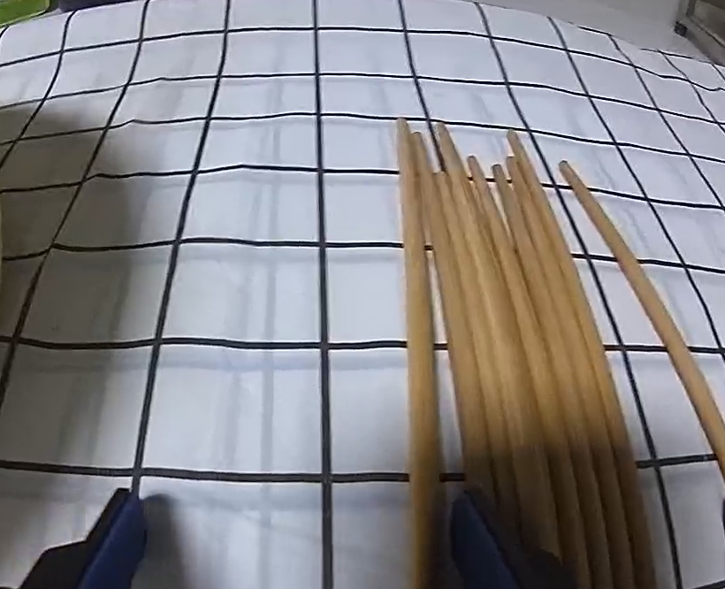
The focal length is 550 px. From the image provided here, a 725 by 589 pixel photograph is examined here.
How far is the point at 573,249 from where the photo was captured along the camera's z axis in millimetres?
184

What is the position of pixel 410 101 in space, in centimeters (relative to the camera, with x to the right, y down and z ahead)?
(2.3, -8.8, 23.5)

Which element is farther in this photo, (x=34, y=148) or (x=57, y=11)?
(x=57, y=11)

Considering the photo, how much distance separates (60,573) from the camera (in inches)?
2.81

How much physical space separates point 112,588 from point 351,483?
0.200 ft

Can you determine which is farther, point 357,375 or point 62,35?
point 62,35

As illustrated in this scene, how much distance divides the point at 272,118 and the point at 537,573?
194 millimetres

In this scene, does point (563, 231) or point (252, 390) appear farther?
point (563, 231)

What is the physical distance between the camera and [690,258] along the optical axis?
18.9cm

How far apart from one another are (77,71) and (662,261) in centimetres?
28.9

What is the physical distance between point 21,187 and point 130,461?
134 mm

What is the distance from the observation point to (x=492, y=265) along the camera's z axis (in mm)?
168

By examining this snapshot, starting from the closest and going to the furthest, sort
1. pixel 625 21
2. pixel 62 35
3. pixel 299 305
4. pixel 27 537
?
pixel 27 537 → pixel 299 305 → pixel 62 35 → pixel 625 21

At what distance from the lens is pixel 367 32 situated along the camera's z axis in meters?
0.263

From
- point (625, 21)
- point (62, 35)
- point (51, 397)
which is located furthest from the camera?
point (625, 21)

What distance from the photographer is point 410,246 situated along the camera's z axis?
0.172 meters

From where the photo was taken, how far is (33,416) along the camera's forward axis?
4.90 inches

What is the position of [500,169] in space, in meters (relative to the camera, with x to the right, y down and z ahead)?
(0.054, -0.049, 0.203)

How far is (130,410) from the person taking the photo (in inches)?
5.07

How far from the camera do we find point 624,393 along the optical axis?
0.147 metres

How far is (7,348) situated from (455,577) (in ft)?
0.460

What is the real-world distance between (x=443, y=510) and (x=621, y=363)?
0.249 feet

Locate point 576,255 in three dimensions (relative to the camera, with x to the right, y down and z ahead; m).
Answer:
(0.076, -0.015, 0.182)
